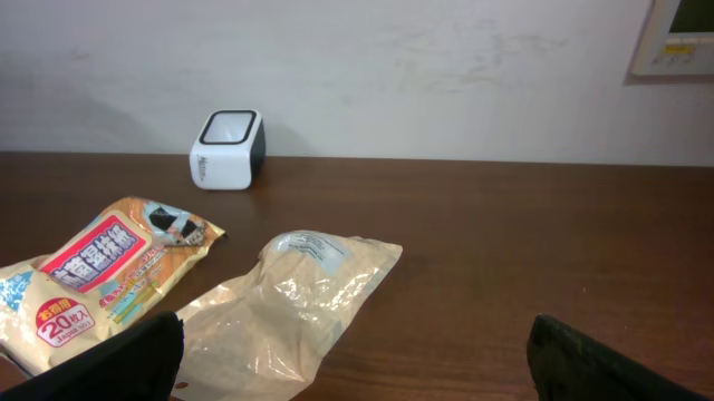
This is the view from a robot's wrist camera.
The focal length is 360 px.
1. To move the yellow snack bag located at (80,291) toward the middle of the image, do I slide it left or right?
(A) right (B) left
A
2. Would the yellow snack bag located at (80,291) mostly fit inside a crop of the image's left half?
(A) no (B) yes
B
